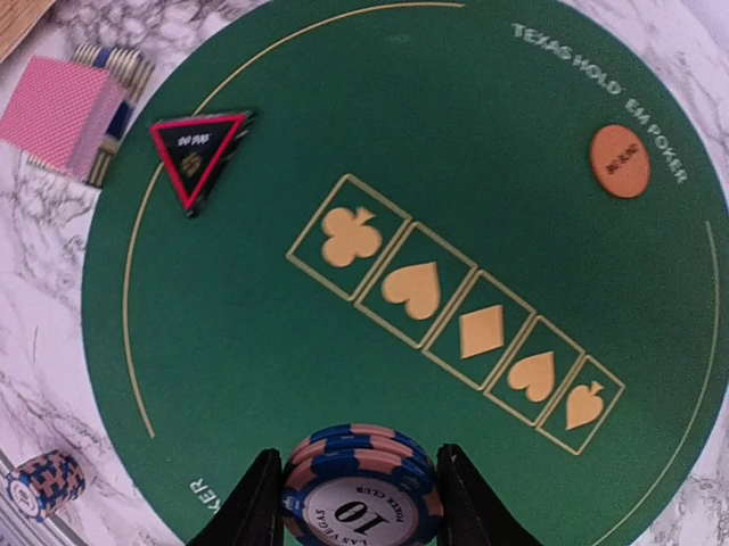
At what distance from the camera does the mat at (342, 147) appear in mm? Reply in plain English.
Its depth is about 211 mm.

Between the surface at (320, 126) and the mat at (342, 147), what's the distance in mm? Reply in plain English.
Straight line: 18 mm.

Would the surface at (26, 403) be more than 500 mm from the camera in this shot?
no

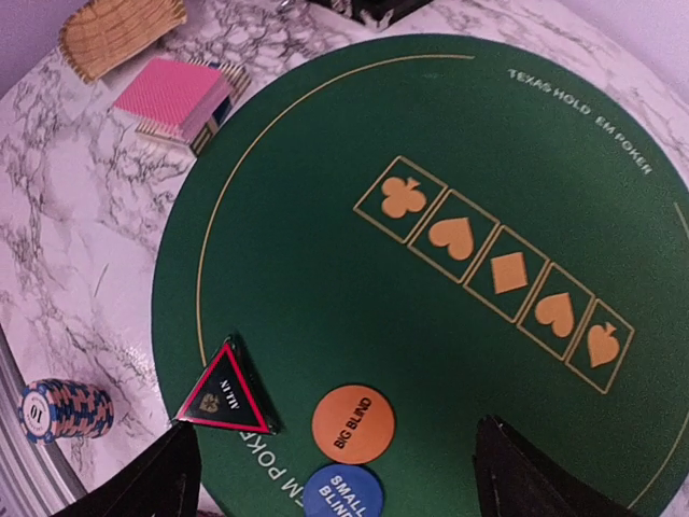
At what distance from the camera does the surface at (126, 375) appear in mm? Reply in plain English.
Its depth is about 224 mm.

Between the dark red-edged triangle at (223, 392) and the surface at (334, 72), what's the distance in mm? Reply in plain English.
Straight line: 267 mm.

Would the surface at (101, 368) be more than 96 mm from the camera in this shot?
yes

